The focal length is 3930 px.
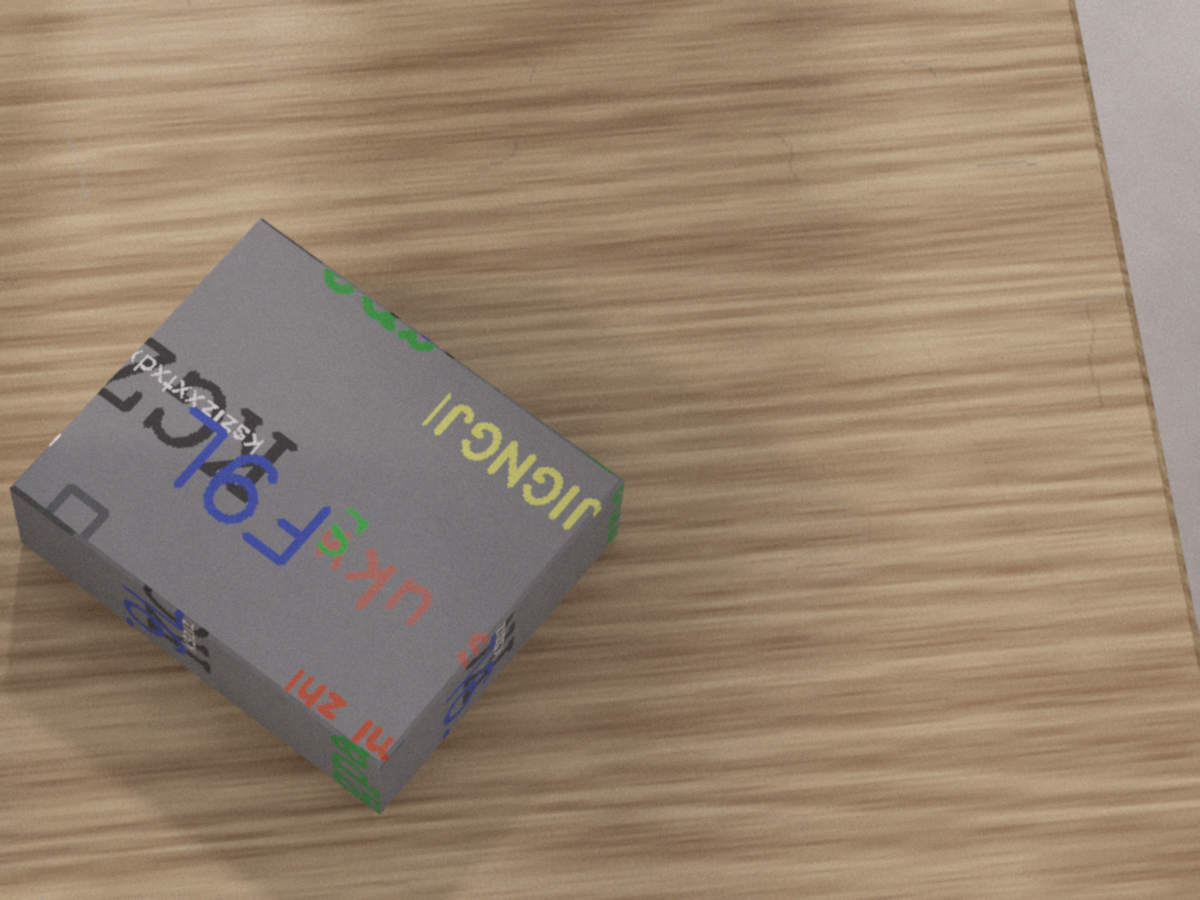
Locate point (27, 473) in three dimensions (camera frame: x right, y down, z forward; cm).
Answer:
(-10.6, 0.4, 72.6)

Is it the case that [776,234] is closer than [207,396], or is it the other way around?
[207,396]

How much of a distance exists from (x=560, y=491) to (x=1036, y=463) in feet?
0.33

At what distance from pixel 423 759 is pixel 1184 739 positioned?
0.14 m

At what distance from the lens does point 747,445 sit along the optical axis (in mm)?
765

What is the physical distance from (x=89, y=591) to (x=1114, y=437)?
7.93 inches

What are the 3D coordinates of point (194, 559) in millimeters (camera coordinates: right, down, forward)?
(-74, 20, 720)

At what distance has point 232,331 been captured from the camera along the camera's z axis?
740mm

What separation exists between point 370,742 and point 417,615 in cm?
2.6

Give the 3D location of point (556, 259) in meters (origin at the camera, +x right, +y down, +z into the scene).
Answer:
(-0.009, -0.038, 0.780)

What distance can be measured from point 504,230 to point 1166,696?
16.0 cm

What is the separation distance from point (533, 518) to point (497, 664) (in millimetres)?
30

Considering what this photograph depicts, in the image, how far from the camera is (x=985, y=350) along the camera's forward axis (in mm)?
777

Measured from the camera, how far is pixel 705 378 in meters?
0.77

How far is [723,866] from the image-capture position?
28.73 inches

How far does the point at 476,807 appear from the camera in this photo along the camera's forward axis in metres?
0.73

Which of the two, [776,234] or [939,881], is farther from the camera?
[776,234]

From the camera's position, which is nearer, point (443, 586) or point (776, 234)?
point (443, 586)

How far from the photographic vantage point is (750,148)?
2.601ft

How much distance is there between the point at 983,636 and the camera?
75.1 centimetres

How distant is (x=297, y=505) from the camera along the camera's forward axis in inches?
28.57
